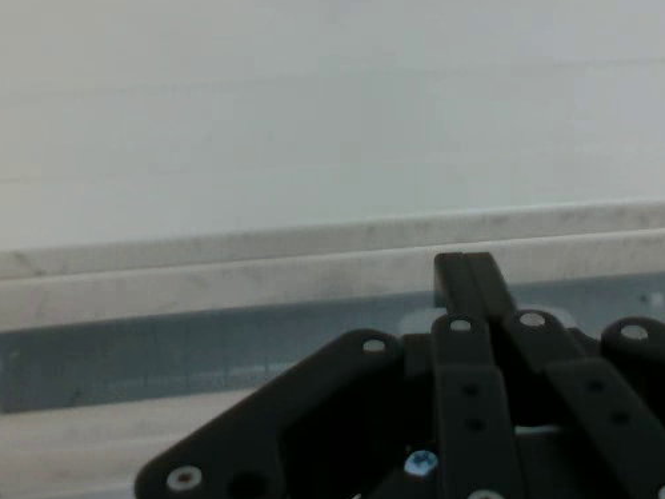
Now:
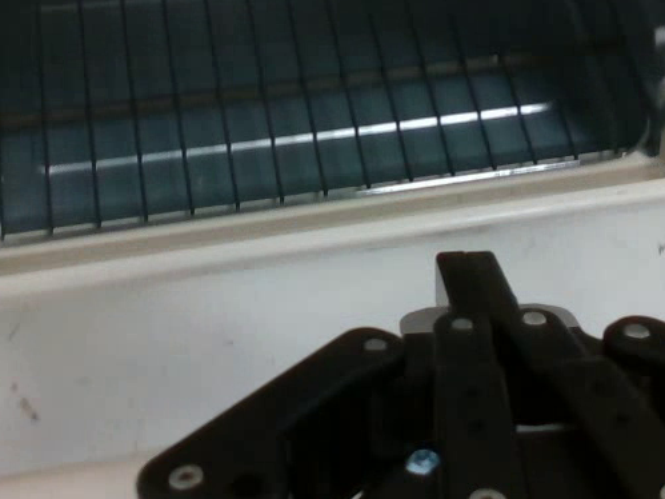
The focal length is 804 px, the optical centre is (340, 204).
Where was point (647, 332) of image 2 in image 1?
on the gripper
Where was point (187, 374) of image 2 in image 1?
out of view
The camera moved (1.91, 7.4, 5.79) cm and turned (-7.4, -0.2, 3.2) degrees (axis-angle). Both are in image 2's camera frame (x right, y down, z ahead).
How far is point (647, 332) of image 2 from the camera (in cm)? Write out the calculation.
Same point in image 1: it moves with the camera, so can't triangulate
Estimated depth ≈ 14.4 cm
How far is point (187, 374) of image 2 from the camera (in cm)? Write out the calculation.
Same point in image 1: out of view, so can't triangulate
Estimated depth ≈ 41.4 cm
